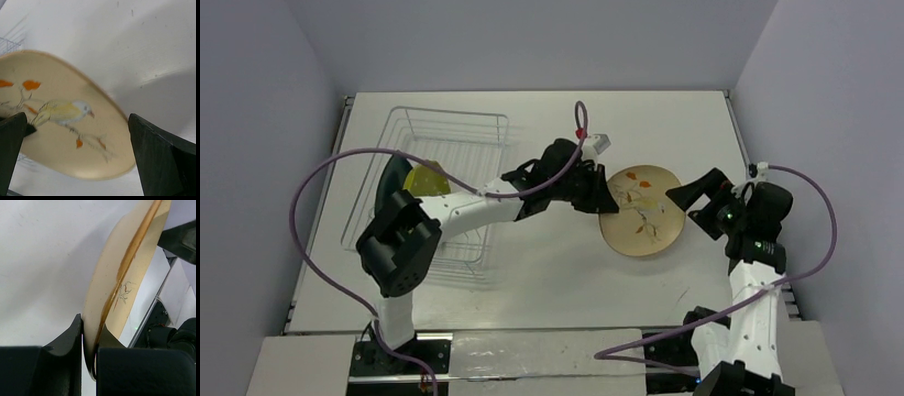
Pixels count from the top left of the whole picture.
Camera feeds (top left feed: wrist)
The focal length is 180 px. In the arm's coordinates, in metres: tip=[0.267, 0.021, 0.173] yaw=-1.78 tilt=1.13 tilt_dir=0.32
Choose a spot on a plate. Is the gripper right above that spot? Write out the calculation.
Plate: pixel (66, 127)
Where the gripper would land: (109, 113)
Error right in the image ≈ -0.063 m
Error up in the image ≈ -0.021 m
Image right, in the arm's axes = (cos(yaw), sin(yaw)) = (cos(-1.78), sin(-1.78)) = (-0.208, -0.978)
Image up, in the arm's axes = (-sin(yaw), cos(yaw)) = (0.978, -0.208)
Move = error right · image right + error up · image up = -0.063 · (-0.208, -0.978) + (-0.021) · (0.978, -0.208) = (-0.007, 0.066) m
Target = tip + move = (0.267, 0.021) + (-0.007, 0.066) = (0.260, 0.087) m
Distance to move = √((-0.007)² + 0.066²) = 0.066 m
Lined up (within 0.02 m)? 0.066 ≥ 0.02, so no
